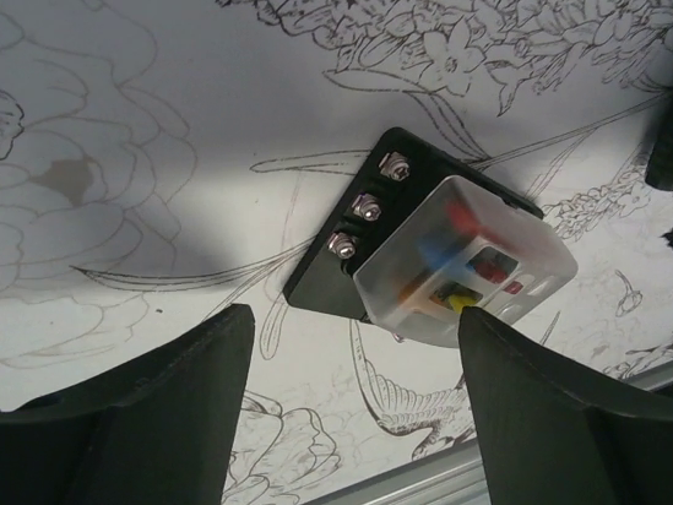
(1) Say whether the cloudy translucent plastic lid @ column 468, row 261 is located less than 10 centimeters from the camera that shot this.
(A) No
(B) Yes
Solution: A
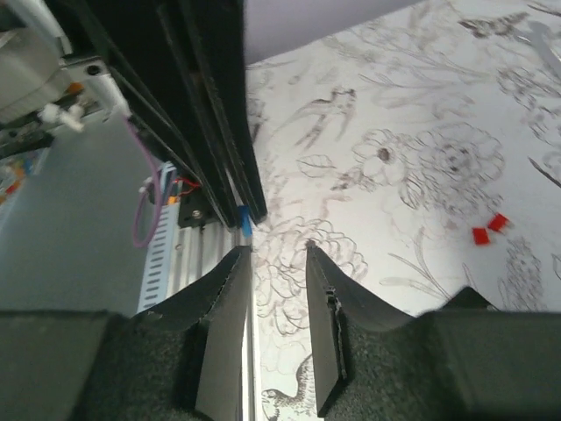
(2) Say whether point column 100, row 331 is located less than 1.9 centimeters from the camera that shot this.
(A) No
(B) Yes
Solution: A
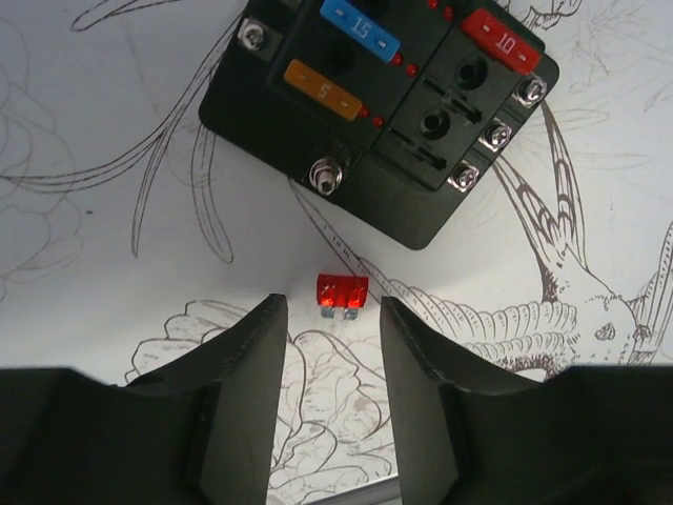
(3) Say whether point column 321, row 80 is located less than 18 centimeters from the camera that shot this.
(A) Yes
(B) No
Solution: A
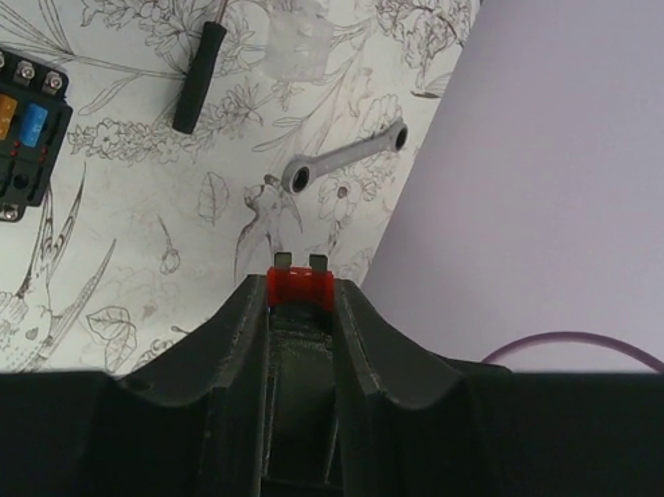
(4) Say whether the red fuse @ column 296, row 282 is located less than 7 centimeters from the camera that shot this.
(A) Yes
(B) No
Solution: B
